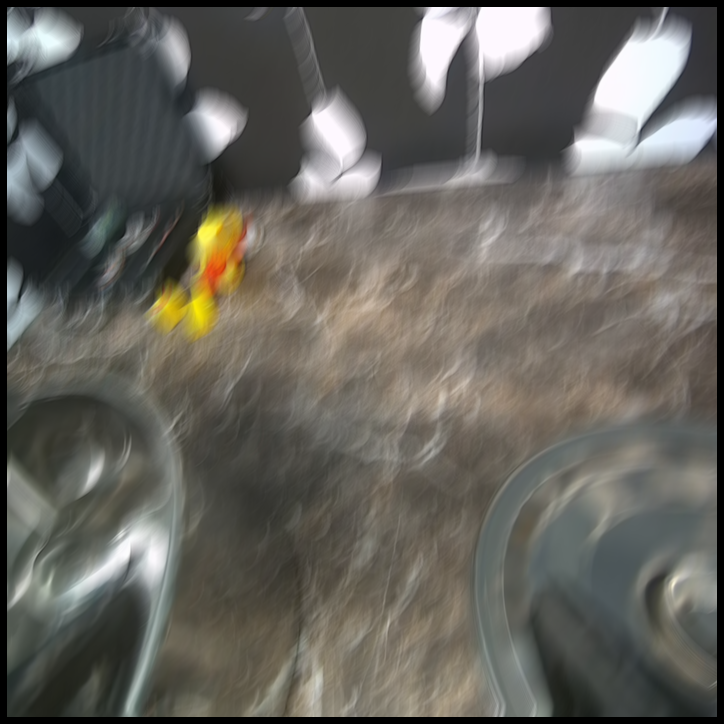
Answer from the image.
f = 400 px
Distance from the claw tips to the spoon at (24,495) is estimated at 29 cm.
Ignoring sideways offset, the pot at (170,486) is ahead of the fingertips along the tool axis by 8 cm.
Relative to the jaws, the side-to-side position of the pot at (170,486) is 7 cm left.
